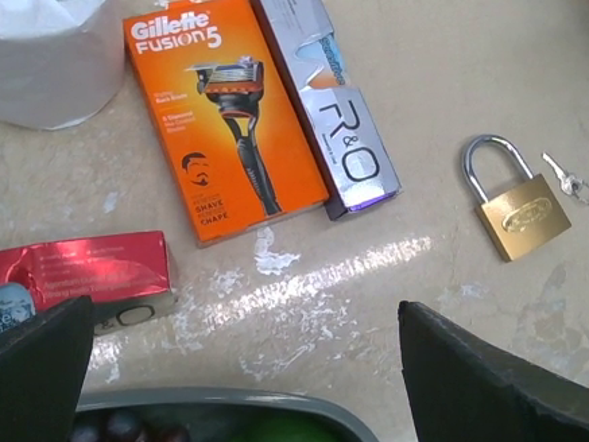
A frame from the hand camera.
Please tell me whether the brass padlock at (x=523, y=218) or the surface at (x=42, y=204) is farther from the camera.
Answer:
the brass padlock at (x=523, y=218)
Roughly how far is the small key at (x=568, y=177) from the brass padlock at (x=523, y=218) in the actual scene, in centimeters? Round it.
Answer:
approx. 8 cm
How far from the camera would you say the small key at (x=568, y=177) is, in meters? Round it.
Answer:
approx. 0.46 m
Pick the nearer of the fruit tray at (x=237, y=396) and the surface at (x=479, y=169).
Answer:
the fruit tray at (x=237, y=396)
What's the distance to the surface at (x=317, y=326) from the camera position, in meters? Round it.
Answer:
approx. 0.38 m
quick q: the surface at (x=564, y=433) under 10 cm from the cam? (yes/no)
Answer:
yes
